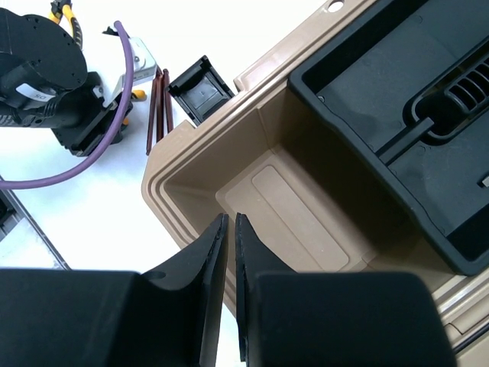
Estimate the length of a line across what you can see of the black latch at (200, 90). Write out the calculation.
Real size ≈ 4.6 cm
Edge pixels: (181, 106), (219, 76)
Size in the image = √((219 − 181)² + (106 − 76)²) = 48 px
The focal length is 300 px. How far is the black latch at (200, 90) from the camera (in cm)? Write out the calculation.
Distance = focal length × real size / size in the image = 300 × 4.6 / 48 = 28.8 cm
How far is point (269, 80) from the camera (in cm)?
24.4
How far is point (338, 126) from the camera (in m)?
0.229
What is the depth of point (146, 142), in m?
0.441
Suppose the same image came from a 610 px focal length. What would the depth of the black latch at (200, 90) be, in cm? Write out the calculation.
Distance = focal length × real size / size in the image = 610 × 4.6 / 48 = 58.5 cm
